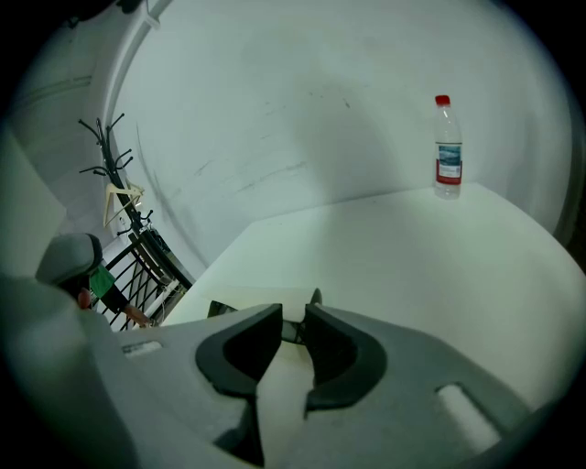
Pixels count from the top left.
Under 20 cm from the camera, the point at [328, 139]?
nope
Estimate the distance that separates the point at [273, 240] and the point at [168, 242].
about 1298 mm
